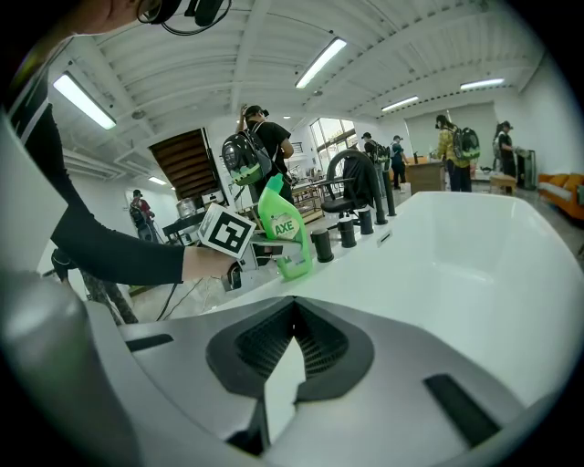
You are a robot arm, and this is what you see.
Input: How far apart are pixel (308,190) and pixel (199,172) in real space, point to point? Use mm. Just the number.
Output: 3087
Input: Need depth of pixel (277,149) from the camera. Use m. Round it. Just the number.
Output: 1.10
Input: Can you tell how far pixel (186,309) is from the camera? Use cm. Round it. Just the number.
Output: 115
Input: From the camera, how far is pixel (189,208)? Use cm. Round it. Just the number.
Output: 305
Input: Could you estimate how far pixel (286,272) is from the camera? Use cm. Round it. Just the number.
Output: 32
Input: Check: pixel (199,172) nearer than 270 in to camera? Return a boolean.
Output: True
